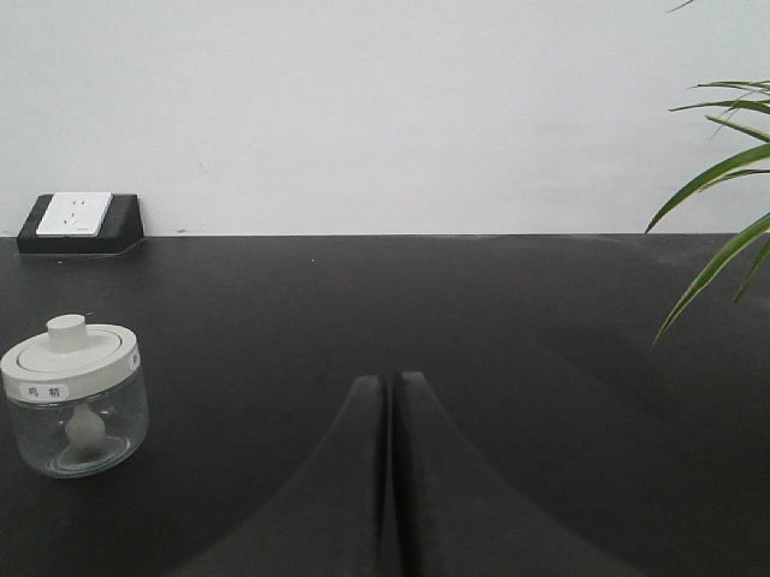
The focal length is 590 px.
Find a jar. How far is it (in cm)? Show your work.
Pixel: (73, 397)
Edges: (60, 317), (95, 473)
Size in pixels = sqrt((95 - 60)^2 + (473 - 317)^2) = 160 px
Physical size: about 10.5 cm
Depth = focal length * physical size / size in pixels = 590 * 10.5 / 160 = 38.7 cm
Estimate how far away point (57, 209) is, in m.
0.883
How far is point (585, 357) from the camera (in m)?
0.550
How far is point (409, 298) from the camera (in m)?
0.687
